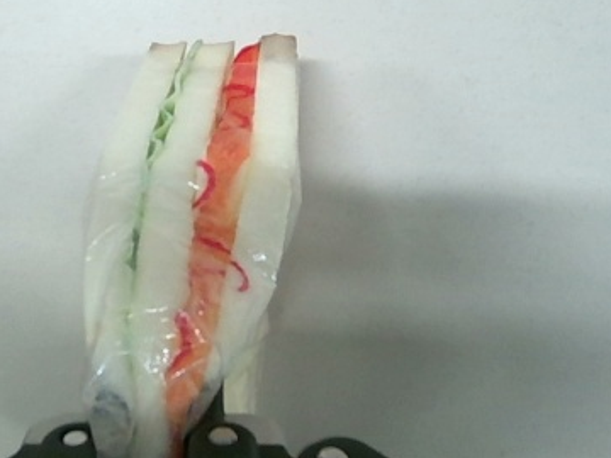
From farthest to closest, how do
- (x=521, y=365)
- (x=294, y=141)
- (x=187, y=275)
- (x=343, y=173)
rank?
(x=521, y=365) > (x=343, y=173) > (x=294, y=141) > (x=187, y=275)

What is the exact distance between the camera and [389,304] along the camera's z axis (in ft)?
0.82

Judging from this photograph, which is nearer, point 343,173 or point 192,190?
point 192,190

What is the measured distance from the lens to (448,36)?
0.23 metres

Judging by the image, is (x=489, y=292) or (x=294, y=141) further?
(x=489, y=292)

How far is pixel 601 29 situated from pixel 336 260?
0.389 feet

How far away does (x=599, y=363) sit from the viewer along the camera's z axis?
0.26 meters

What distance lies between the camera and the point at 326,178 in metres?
0.24

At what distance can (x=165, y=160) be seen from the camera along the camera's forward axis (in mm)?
146

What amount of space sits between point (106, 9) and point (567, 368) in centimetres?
21.1

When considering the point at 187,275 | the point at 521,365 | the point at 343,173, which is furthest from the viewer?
the point at 521,365

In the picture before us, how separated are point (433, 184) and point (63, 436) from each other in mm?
161

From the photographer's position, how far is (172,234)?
0.14m

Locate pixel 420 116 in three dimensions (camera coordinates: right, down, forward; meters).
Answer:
(0.039, -0.040, 0.234)

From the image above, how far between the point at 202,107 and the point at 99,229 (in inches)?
1.58

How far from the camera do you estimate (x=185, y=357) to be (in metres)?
0.12

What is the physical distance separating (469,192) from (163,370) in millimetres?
150

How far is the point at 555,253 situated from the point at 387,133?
74 mm

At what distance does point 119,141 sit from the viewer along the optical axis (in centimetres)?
15.3

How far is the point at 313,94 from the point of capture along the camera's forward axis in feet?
0.75

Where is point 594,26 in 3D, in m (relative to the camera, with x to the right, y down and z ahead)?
(0.096, -0.069, 0.230)

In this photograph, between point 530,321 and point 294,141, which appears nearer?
point 294,141

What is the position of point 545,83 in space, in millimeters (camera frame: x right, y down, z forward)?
(81, -50, 233)
